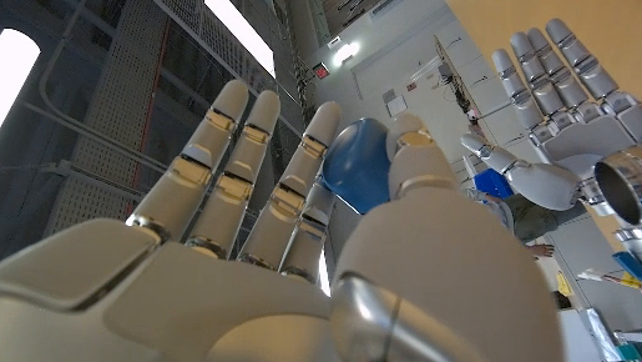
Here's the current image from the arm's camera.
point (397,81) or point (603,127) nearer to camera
point (603,127)
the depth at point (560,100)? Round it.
0.3 metres
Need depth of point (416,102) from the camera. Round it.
4.5 metres
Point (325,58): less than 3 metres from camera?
no
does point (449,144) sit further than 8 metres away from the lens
no
